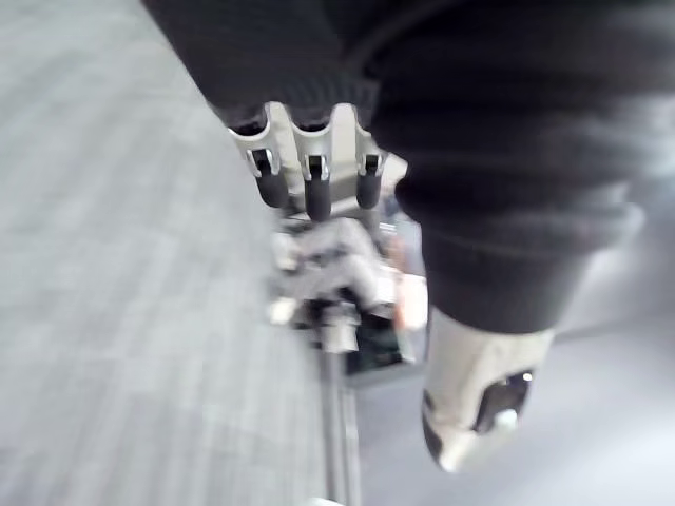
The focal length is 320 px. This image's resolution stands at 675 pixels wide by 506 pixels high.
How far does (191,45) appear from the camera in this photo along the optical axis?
0.315 ft

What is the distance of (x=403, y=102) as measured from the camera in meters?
0.075

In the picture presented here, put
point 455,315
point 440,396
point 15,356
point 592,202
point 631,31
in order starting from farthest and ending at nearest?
1. point 15,356
2. point 440,396
3. point 455,315
4. point 592,202
5. point 631,31

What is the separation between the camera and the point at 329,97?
0.094m

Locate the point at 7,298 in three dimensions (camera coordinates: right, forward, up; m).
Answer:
(-0.264, 0.246, -0.028)

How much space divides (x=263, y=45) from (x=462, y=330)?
121 millimetres

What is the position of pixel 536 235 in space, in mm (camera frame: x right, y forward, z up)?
(51, 86, 7)

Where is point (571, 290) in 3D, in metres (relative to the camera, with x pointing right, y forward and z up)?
(0.076, 0.108, -0.009)

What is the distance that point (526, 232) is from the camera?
0.285ft

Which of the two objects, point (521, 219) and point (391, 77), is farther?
point (521, 219)

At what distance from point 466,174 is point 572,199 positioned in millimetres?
27

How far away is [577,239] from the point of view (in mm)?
86

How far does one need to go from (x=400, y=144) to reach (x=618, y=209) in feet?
0.189

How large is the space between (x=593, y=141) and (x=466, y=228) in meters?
0.044

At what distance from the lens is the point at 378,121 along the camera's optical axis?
3.42 inches

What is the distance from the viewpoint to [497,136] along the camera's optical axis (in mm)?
53

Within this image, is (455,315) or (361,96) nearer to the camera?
(361,96)

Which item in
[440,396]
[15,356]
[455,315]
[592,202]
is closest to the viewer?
[592,202]

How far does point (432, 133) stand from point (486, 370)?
114 mm

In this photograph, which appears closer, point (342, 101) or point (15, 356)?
point (342, 101)

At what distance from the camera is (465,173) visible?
84 millimetres

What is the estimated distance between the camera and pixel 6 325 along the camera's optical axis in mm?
239

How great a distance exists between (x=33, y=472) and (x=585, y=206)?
1.162 ft
